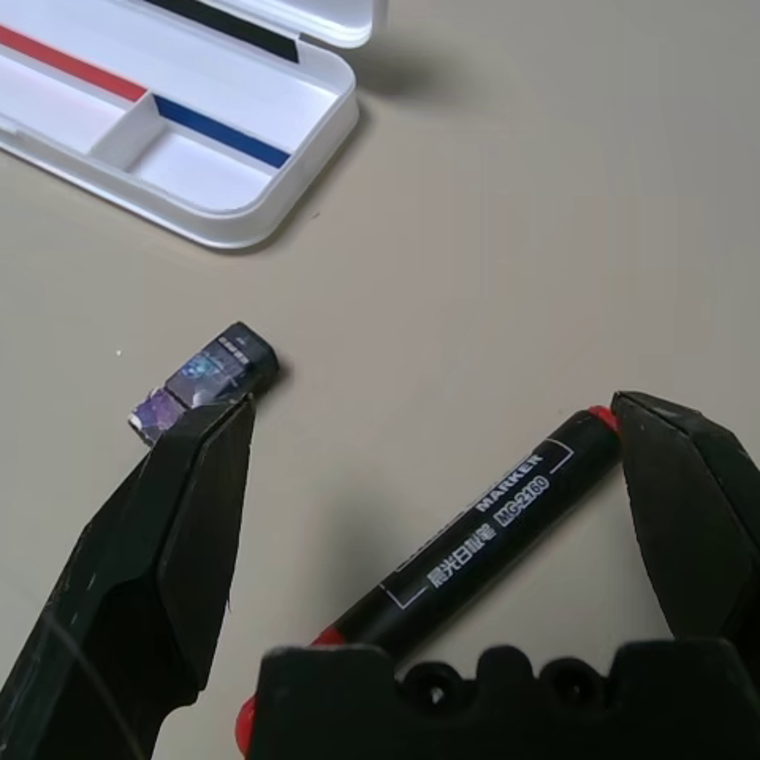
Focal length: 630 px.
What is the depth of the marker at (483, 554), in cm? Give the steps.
Physical size ≈ 1.7 cm
Endpoints: (455, 521), (500, 574)
Size in the image = √((500 - 455)² + (574 - 521)²) = 70 px
Distance = focal length · physical size / size in the image = 630 · 1.7 / 70 = 15.3 cm
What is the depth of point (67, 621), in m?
0.068
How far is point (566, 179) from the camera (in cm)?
22.5
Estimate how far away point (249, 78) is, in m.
0.239
